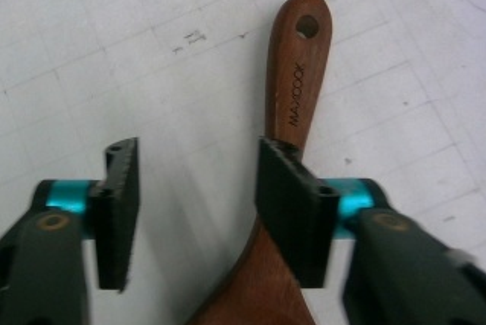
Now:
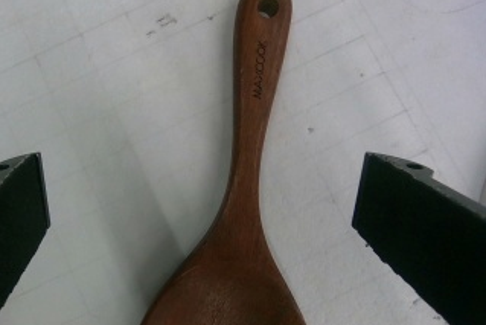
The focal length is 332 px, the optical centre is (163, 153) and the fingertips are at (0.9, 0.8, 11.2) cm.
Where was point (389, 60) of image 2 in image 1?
[436, 88]
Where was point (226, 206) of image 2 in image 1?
[255, 243]
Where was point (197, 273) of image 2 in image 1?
[220, 317]
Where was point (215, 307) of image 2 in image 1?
out of view
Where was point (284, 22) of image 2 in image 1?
[324, 43]
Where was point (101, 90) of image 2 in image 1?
[122, 108]
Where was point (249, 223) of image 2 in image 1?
[280, 264]
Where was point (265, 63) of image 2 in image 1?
[303, 87]
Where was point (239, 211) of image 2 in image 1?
[270, 250]
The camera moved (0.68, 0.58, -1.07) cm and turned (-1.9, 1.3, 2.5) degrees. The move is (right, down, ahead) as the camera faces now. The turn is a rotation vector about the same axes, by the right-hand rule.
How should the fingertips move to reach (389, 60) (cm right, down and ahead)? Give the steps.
Match in image 1: (436, 88)
Lens distortion: small
Corrected for the turn = (436, 88) rotated by (1.9, -1.3, -2.5) degrees = (422, 66)
Disparity in x = 422 - 389 = 33 px
Pixels from centre = 422 - 163 = 259 px
Depth = (focal length × move right - pixels from centre × move ahead) / disparity = (332 × 0.68 - 259 × (-1.07)) / 33 = (225.76 - (-277.13)) / 33 = 502.89 / 33 = 15.2 cm
Right of the camera ≈ 10.5 cm
Down from the camera ≈ -4.3 cm
Offset = (right, down, depth) - fingertips = (10.5, -4.3, 15.2) - (0.9, 0.8, 11.2) = (9.6, -5.1, 4.0) cm
Between the fingers? no
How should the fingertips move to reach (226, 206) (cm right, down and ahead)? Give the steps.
Match in image 1: (255, 243)
Lens distortion: small
Corrected for the turn = (255, 243) rotated by (1.9, -1.3, -2.5) degrees = (250, 227)
Disparity in x = 250 - 226 = 24 px
Pixels from centre = 250 - 163 = 87 px
Depth = (focal length × move right - pixels from centre × move ahead) / disparity = (332 × 0.68 - 87 × (-1.07)) / 24 = (225.76 - (-93.09)) / 24 = 318.85 / 24 = 13.3 cm
Right of the camera = (x - centre x) × depth / focal length = (226 - 163) × 13.3 / 332 = 2.5 cm
Down from the camera = (y - centre y) × depth / focal length = (206 - 153) × 13.3 / 332 = 2.1 cm
Offset = (right, down, depth) - fingertips = (2.5, 2.1, 13.3) - (0.9, 0.8, 11.2) = (1.6, 1.3, 2.1) cm
Between the fingers? no
